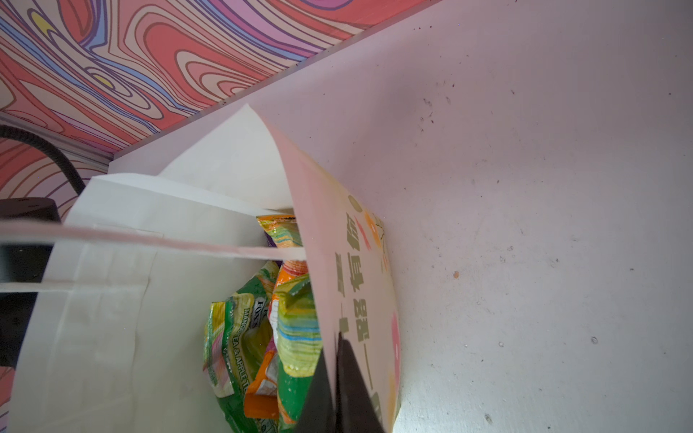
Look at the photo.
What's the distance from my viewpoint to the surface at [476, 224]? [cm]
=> roughly 29 centimetres
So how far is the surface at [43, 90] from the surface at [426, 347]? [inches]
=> roughly 33 inches
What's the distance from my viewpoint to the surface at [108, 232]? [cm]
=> roughly 15 centimetres
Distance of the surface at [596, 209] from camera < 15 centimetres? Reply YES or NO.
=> NO
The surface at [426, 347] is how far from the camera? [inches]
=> roughly 11 inches
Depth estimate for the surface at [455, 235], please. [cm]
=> roughly 30 centimetres
